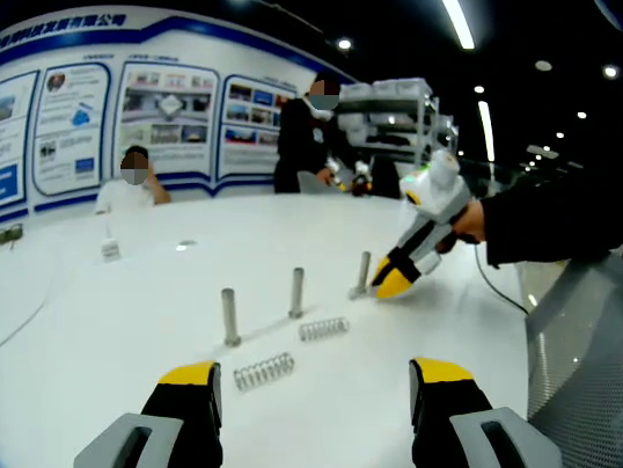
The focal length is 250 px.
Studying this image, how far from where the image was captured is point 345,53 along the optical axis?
9.573 feet

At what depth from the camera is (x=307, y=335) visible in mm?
235

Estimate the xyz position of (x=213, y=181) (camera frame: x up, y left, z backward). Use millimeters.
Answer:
(511, 928, -2173)

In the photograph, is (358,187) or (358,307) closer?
(358,307)

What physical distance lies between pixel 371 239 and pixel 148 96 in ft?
6.831

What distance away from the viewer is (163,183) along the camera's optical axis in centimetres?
182.3

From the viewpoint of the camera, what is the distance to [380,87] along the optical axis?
2195 millimetres

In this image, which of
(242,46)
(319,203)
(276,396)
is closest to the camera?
(276,396)

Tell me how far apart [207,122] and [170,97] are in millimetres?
442

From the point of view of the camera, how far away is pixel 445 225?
27.0cm

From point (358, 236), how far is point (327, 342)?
1.402 ft

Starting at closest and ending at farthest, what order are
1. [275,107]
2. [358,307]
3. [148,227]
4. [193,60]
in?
[358,307], [148,227], [193,60], [275,107]

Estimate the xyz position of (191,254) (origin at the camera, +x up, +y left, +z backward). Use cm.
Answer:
(-3.5, 22.3, -41.8)

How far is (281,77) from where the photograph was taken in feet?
7.734

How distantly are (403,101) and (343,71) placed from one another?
1465 mm

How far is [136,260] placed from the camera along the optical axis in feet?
1.179

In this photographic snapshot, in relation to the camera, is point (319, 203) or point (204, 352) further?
point (319, 203)

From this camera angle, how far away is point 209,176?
83.73 inches

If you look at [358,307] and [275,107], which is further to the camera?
[275,107]

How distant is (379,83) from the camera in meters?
2.203

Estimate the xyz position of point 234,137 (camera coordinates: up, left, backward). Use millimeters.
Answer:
(958, 751, -2201)

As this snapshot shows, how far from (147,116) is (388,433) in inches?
89.82

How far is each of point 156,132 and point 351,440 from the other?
7.363 feet
